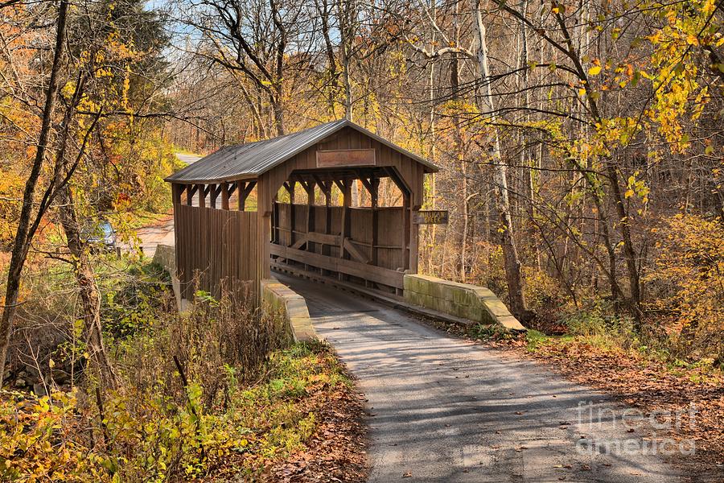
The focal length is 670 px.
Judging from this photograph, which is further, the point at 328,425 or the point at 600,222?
the point at 600,222

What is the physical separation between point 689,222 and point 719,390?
491cm

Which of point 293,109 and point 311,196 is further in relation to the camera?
point 293,109

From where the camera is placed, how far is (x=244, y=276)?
528 inches

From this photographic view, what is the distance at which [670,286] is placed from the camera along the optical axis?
14.7 meters

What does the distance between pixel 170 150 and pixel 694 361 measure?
33.5m

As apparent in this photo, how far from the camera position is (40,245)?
1023 centimetres

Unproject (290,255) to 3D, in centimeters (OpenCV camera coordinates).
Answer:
(-213, 42, 1995)

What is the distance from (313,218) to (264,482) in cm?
1363

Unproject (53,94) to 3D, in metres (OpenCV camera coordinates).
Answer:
(-2.88, -1.37, 6.30)

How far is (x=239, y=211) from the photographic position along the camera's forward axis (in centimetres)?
1348

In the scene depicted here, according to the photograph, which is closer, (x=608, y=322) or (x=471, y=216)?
(x=608, y=322)

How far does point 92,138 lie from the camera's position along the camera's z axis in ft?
37.8

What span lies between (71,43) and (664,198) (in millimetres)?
13050

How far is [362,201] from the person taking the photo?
1242 inches

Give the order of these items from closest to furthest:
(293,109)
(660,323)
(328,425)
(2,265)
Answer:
1. (328,425)
2. (660,323)
3. (2,265)
4. (293,109)

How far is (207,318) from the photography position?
10.3 metres

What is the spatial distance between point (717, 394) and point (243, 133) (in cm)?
2949

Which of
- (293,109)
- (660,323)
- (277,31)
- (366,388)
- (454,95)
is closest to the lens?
(366,388)

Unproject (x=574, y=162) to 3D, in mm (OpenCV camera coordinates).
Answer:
(3703, -1379, 11742)

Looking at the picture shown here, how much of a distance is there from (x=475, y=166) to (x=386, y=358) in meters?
10.6

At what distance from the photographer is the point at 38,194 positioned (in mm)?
10453

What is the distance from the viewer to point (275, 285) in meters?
12.4
